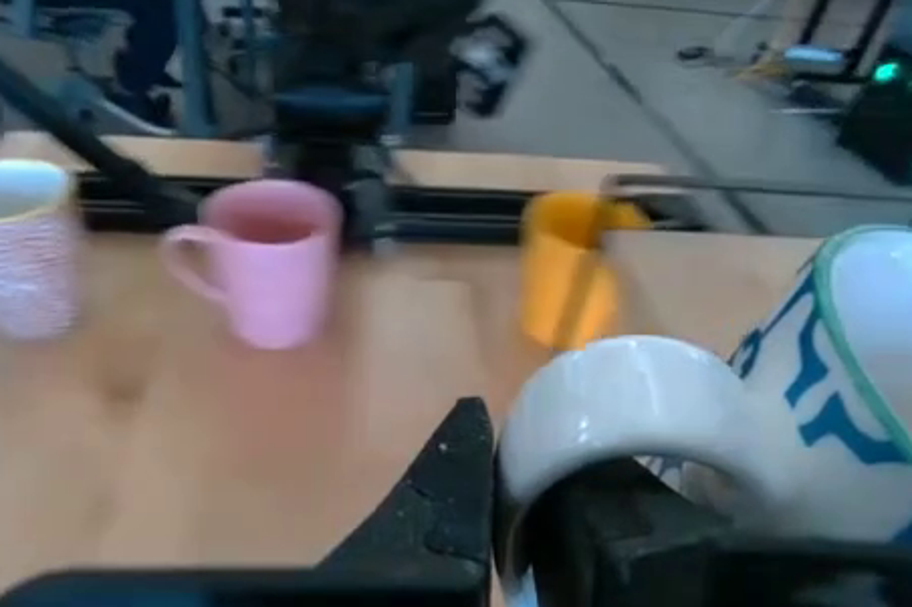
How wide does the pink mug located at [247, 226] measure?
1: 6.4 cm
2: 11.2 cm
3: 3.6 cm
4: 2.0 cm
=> 2
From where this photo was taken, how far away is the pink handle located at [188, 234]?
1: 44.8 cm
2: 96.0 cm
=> 1
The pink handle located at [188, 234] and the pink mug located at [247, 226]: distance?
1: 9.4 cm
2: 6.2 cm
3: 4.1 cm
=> 3
